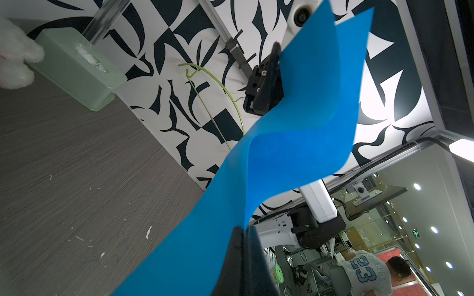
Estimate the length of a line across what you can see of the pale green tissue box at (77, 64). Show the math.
True size ≈ 15.6 cm
Endpoints: (60, 88), (92, 44)
Size in the image = √((92 − 60)² + (88 − 44)²) = 54 px
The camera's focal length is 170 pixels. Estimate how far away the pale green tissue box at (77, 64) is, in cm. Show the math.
Depth = focal length × true size / size in the image = 170 × 15.6 / 54 = 49.1 cm
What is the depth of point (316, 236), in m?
0.377
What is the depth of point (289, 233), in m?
0.417
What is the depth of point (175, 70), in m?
0.647
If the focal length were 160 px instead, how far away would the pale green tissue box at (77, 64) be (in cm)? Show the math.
Depth = focal length × true size / size in the image = 160 × 15.6 / 54 = 46.2 cm
